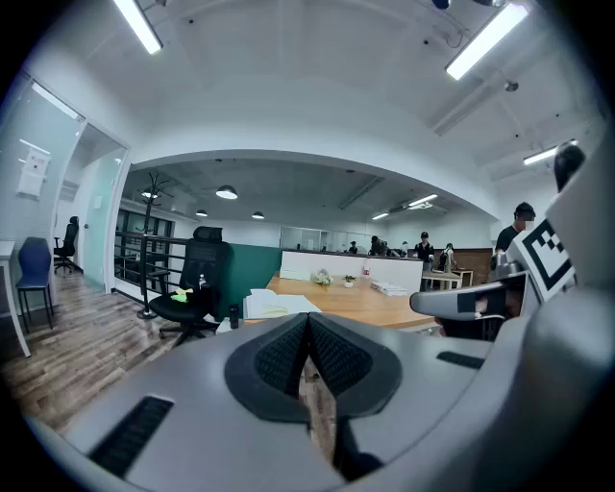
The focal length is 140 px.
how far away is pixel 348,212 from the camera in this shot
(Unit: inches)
approx. 218.2in

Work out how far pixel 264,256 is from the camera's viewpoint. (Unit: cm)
approx. 146.7cm

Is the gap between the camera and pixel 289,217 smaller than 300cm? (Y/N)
N

